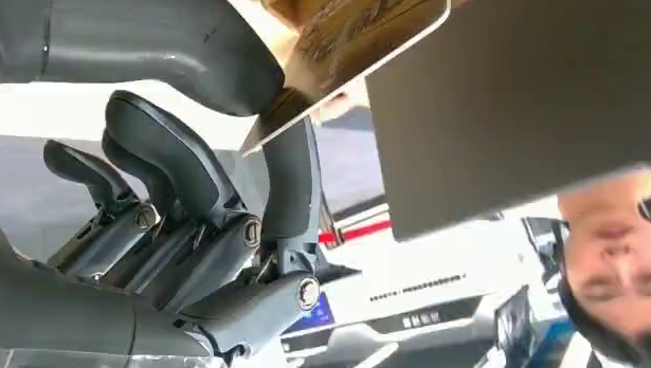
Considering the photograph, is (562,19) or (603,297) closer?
(562,19)

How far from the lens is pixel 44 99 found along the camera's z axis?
0.40m

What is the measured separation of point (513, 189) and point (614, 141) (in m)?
0.05

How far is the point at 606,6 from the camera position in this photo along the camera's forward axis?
255 millimetres

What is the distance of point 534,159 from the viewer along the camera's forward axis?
0.826ft

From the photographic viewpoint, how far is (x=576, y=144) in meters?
0.24

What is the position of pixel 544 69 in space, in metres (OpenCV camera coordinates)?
(0.119, -0.063, 0.265)

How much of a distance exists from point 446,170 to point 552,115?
62 mm

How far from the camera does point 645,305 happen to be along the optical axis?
67.8 centimetres

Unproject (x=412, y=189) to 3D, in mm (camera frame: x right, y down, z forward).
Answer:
(53, 4, 293)

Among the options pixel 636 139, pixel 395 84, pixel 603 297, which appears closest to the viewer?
pixel 636 139

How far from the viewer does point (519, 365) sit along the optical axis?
15.653 feet

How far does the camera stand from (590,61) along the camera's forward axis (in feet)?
0.82

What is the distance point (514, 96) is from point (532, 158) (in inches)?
1.55

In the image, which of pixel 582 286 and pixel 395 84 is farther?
pixel 582 286

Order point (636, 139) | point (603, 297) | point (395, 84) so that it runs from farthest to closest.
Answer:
point (603, 297) → point (395, 84) → point (636, 139)

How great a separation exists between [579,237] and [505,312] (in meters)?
4.58

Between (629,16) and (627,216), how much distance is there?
582 millimetres

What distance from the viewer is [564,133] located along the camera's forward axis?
9.72 inches

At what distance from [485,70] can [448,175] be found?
67mm

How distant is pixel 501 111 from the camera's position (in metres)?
0.27

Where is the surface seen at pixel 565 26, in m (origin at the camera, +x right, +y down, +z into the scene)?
(0.130, -0.085, 0.265)
